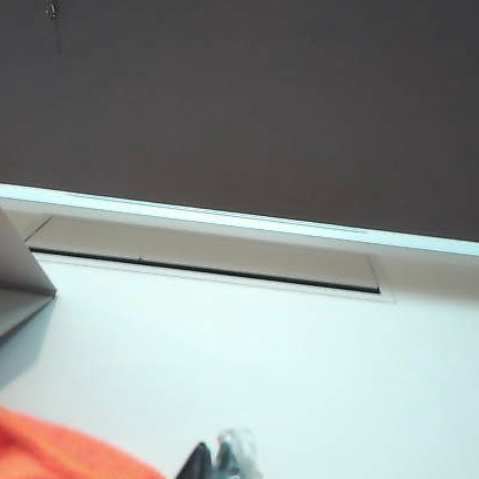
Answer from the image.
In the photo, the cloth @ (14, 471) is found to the left of the gripper.
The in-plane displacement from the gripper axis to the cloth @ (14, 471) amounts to 0.10 m left and 0.12 m down.
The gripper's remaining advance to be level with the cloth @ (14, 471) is 0.08 m.
